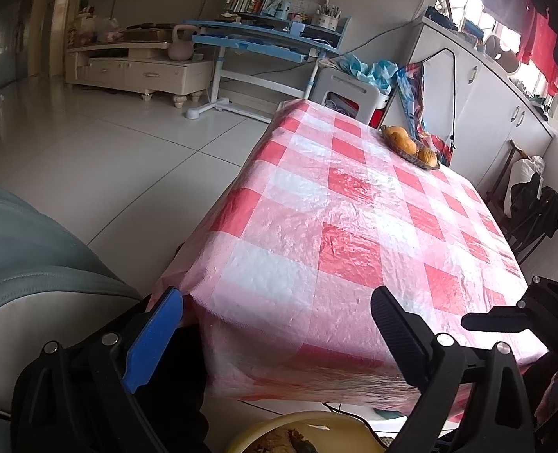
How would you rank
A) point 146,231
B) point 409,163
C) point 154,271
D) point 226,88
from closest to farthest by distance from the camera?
point 409,163 → point 154,271 → point 146,231 → point 226,88

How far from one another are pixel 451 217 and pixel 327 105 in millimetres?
1129

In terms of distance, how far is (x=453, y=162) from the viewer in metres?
1.182

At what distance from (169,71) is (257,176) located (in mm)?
1446

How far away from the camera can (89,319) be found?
0.206 meters

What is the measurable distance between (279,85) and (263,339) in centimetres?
145.8

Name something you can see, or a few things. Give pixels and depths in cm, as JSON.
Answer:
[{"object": "checkered table", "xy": [347, 242], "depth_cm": 19.5}]

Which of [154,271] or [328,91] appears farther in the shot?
[328,91]

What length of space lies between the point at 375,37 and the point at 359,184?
4.662 feet

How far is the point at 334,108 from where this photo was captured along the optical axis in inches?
47.86

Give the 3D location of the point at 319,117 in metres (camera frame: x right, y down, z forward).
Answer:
(0.076, -0.203, 0.415)

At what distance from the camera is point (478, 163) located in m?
1.119

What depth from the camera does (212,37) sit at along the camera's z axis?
2.823ft

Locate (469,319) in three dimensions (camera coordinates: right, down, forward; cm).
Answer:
(13.0, 6.4, 11.9)

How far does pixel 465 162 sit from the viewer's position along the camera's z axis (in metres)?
1.150

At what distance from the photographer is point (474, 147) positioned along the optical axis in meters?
1.071

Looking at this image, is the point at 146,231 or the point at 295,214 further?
the point at 146,231

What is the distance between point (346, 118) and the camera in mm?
466
